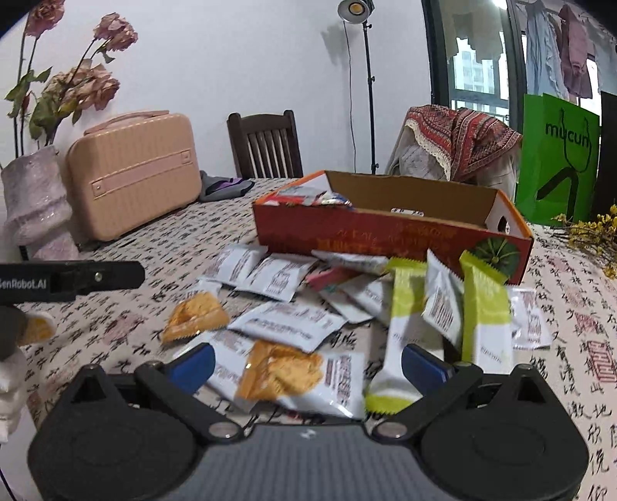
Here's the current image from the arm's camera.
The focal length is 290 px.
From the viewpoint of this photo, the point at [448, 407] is 63 mm away.
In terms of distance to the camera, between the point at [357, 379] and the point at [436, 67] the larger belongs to the point at [436, 67].
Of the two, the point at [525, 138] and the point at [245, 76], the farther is the point at [245, 76].
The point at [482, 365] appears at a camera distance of 149 mm.
